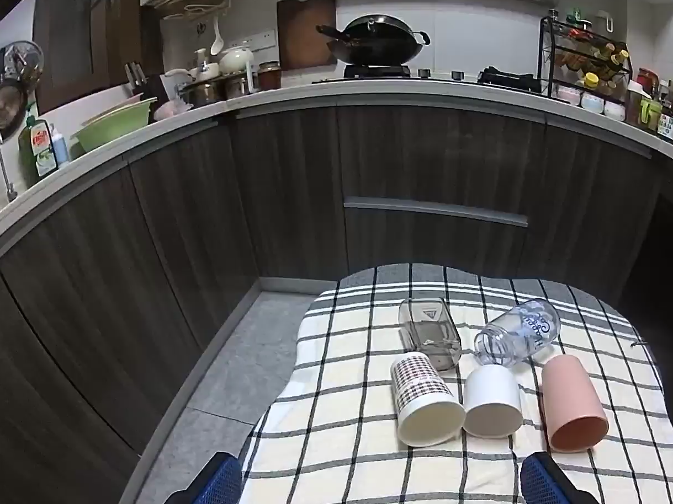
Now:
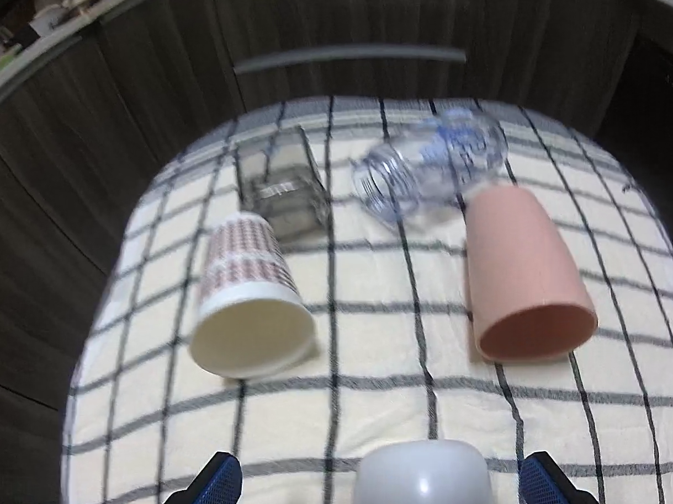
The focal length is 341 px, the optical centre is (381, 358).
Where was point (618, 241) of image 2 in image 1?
[623, 383]
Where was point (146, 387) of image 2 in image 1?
[335, 443]
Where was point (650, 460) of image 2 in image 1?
out of view
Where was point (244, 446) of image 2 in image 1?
[410, 484]
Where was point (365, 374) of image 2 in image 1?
[481, 452]
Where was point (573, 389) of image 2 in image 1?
[589, 466]
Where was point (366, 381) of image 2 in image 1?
[482, 455]
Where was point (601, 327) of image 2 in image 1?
[608, 434]
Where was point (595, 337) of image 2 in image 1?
[604, 440]
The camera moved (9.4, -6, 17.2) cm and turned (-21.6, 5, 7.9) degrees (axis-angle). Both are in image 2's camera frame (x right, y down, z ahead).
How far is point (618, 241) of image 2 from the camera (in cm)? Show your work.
Same point in image 1: (623, 383)
Lens distortion: too large to triangulate
Depth ≈ 25.4 cm
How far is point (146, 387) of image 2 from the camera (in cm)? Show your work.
Same point in image 1: (335, 443)
Lens distortion: too large to triangulate
Depth ≈ 20.8 cm
